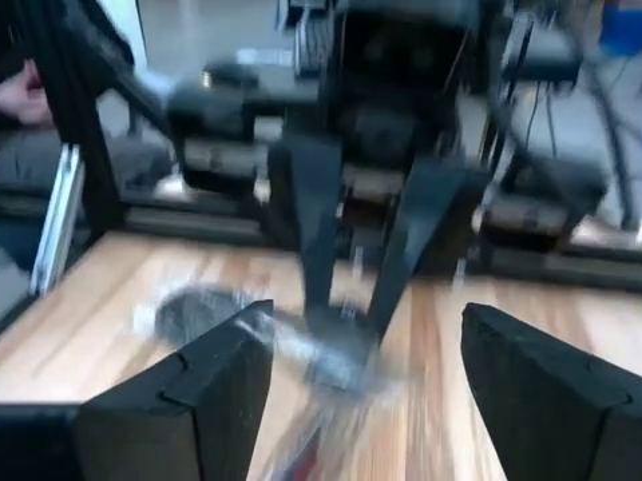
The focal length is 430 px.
range delta the spot at pixel (555, 279) minus the spot at pixel (308, 207) (centimetres) = 29.2
range delta the spot at pixel (443, 405) minus the spot at pixel (542, 247) (centimetres) = 12.8
range delta the spot at pixel (264, 258) minus the spot at pixel (460, 446) (centimetres) = 18.0
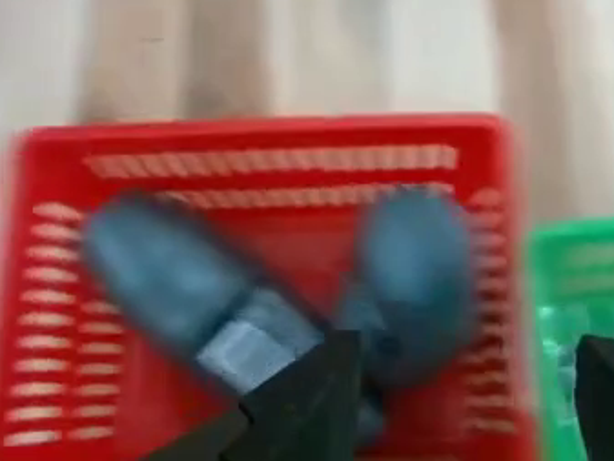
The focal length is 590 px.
range delta the spot at pixel (82, 425) minus the spot at pixel (288, 412) (centimetres) = 13.3
